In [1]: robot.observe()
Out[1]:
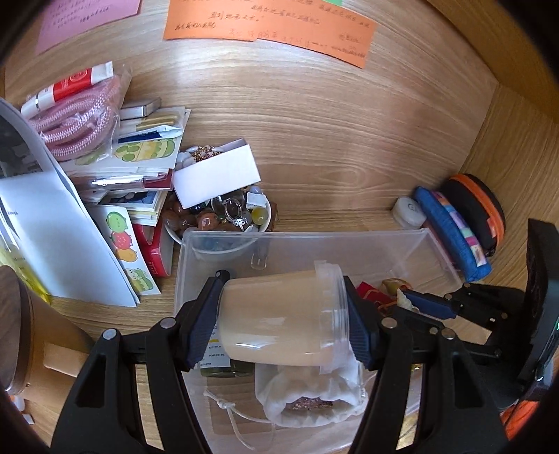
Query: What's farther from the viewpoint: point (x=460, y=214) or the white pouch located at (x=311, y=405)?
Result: point (x=460, y=214)
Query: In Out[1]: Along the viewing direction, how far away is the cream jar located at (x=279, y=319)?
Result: 9.3 cm
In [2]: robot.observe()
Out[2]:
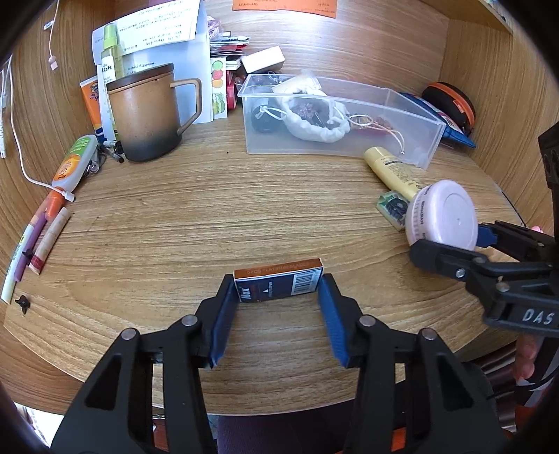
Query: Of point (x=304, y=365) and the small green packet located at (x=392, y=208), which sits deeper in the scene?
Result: the small green packet located at (x=392, y=208)
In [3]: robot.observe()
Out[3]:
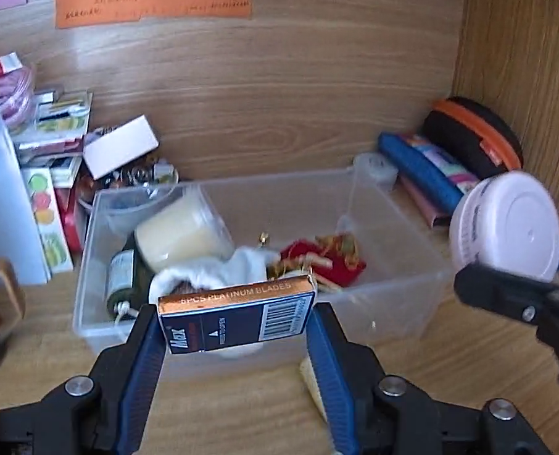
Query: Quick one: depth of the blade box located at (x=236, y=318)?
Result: 10.9 cm
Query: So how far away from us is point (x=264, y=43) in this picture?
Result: 39.1 cm
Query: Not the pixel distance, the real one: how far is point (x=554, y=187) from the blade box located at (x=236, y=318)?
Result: 44.4 cm
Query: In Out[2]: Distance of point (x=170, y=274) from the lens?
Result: 13.0 cm
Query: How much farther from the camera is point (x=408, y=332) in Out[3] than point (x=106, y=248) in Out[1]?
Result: 17.8 cm
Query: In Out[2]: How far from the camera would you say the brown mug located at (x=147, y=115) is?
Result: 18.5 cm
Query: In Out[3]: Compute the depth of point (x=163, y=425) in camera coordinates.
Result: 22.0 cm
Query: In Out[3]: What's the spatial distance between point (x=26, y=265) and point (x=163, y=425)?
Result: 20.1 cm
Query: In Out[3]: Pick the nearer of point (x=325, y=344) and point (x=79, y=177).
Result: point (x=325, y=344)
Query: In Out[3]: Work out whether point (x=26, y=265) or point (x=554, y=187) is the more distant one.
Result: point (x=554, y=187)
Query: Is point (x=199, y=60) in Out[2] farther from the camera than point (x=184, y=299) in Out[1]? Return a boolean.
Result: true
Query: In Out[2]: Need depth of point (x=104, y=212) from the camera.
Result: 16.5 cm
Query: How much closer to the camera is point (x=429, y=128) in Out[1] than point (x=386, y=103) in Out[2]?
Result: 6.6 cm
